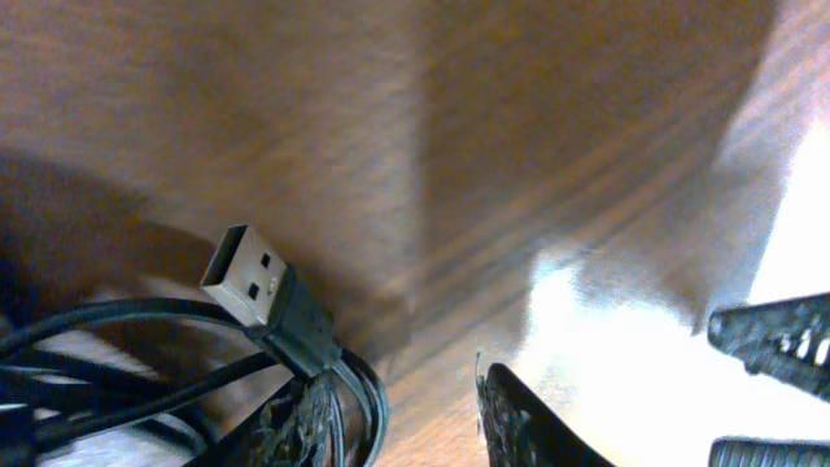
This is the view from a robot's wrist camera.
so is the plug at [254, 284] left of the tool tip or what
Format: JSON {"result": true}
